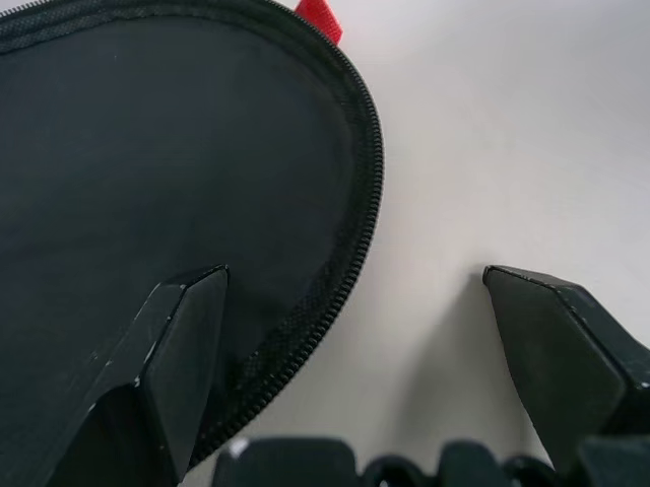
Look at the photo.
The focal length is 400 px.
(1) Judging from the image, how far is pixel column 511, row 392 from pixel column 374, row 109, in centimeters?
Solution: Best guess: 8.3 cm.
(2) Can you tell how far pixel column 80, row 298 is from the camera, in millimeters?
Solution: About 104 mm from the camera.
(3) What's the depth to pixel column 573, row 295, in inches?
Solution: Around 2.8 in.
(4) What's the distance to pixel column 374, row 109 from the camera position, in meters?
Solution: It's 0.117 m away.
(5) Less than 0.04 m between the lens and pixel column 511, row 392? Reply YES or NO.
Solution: NO
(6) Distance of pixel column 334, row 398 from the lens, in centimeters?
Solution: The camera is 9.3 cm from pixel column 334, row 398.
